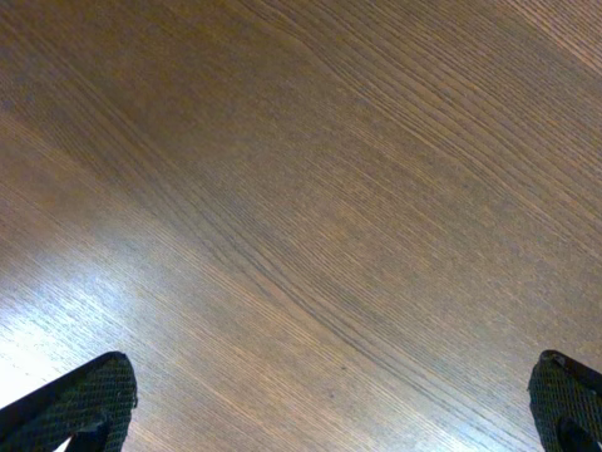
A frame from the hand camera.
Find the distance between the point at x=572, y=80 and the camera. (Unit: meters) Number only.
0.264
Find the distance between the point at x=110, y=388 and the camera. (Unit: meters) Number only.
0.090
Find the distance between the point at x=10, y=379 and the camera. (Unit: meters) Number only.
0.393
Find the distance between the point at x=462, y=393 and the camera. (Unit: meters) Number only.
0.312
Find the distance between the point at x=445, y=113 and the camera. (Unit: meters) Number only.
0.284
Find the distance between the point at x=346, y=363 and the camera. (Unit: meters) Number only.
0.326
